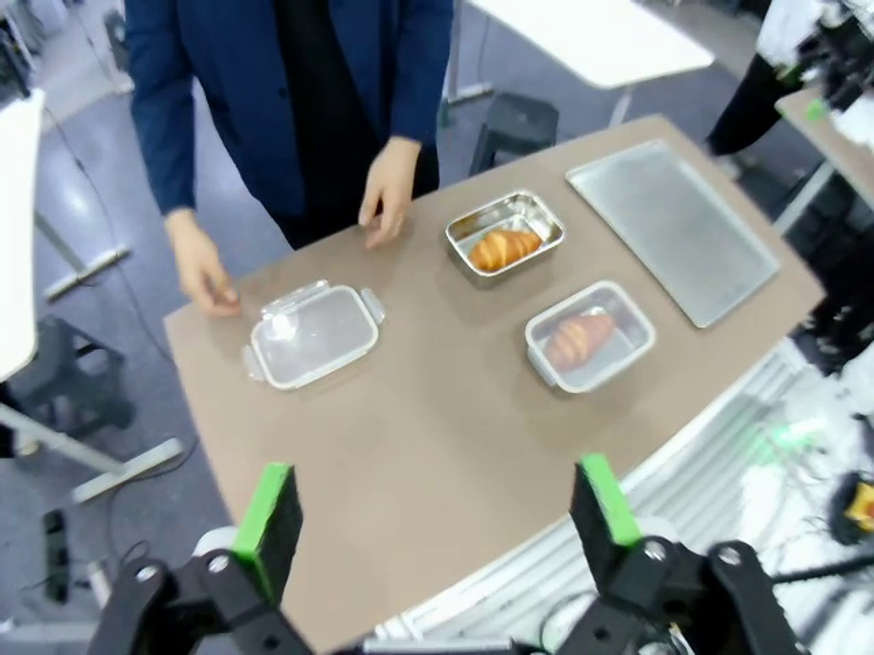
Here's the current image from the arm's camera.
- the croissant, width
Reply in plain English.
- Approximately 6.1 cm.
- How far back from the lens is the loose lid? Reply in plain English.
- About 76.0 cm.
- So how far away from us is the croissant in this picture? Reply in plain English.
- It's roughly 79.9 cm from the lens.
